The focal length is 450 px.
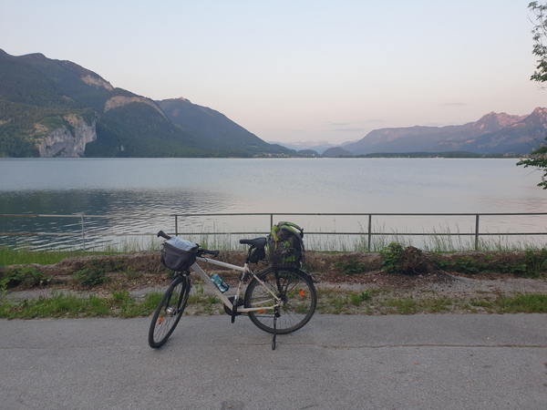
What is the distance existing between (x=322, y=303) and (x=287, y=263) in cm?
133

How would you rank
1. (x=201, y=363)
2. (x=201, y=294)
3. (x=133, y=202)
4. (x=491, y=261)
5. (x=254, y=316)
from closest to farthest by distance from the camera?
(x=201, y=363) < (x=254, y=316) < (x=201, y=294) < (x=491, y=261) < (x=133, y=202)

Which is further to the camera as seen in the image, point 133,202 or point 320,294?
point 133,202

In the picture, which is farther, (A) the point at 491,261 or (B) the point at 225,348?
(A) the point at 491,261

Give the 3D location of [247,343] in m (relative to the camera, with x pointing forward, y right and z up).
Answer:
(4.87, -0.28, -1.50)

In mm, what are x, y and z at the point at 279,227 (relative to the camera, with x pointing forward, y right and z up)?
(5012, 66, -250)

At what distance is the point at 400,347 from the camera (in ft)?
15.3

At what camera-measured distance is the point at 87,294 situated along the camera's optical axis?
691 centimetres

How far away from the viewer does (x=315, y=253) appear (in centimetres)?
850

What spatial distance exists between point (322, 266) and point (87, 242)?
54.4 feet

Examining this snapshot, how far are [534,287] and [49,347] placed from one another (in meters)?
6.80

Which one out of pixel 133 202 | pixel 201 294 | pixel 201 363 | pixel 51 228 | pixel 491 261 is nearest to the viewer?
pixel 201 363

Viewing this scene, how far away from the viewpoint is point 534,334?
4961 millimetres

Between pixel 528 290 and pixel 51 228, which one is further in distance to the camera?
pixel 51 228

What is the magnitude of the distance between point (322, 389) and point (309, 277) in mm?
1562

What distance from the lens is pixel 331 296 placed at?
6461mm

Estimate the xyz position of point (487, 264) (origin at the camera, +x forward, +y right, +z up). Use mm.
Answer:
(7836, 3746, -1046)

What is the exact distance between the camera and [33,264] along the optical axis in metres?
7.88

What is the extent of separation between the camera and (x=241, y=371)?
417 cm

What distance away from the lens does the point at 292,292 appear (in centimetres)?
520

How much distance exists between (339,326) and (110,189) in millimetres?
59776

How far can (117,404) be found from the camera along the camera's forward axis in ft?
11.9

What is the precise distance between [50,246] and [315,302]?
19.1 m
